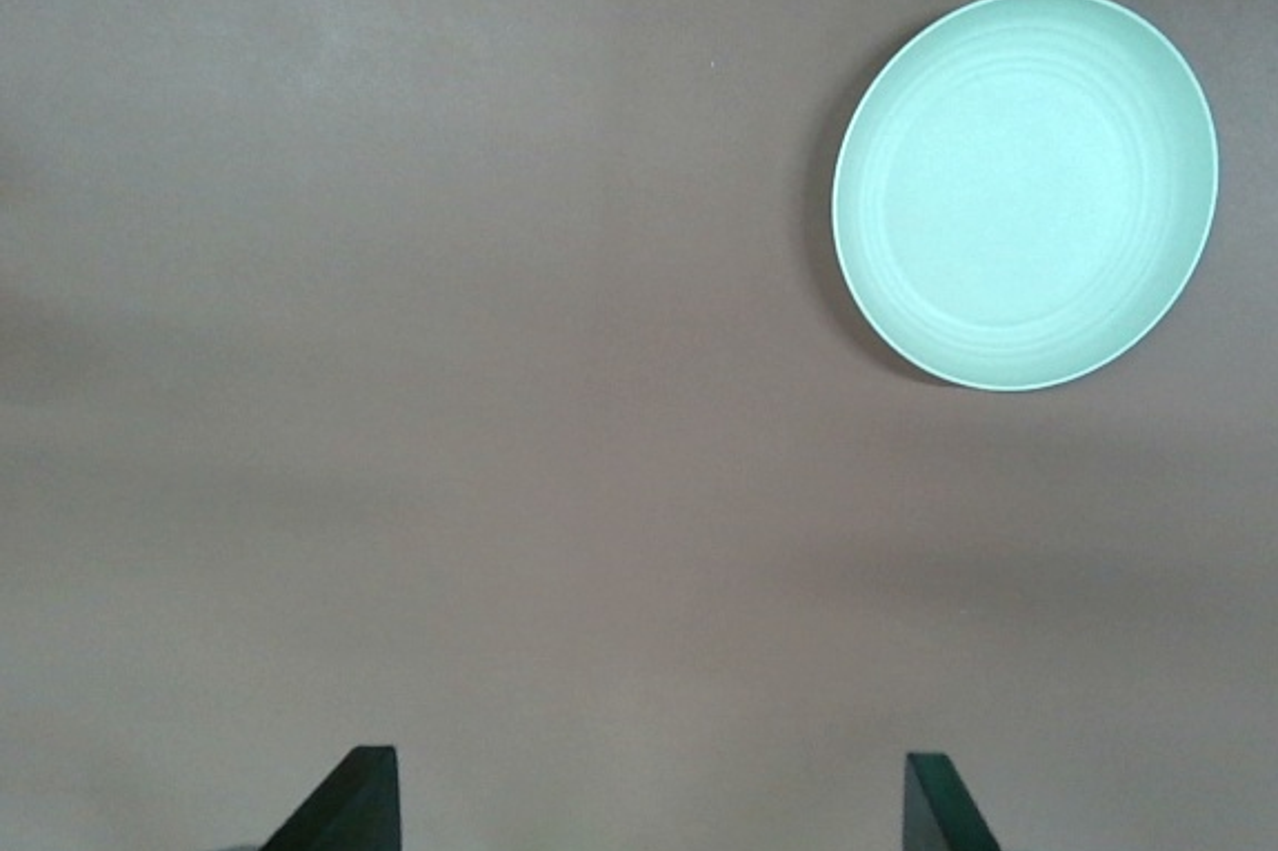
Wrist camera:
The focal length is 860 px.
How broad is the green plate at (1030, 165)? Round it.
9in

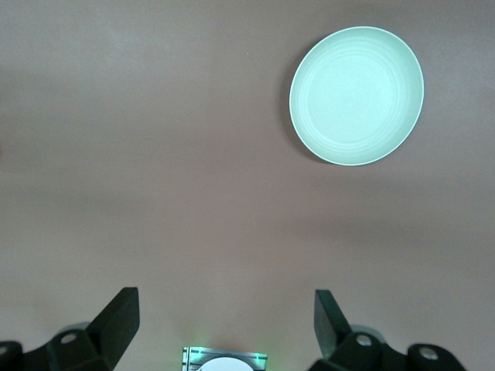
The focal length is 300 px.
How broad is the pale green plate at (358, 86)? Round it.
9in

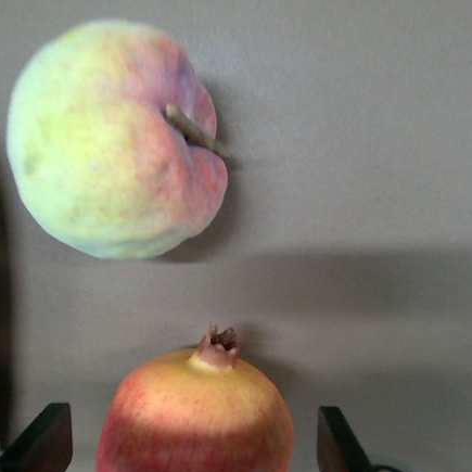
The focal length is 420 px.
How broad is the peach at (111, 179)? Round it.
3in

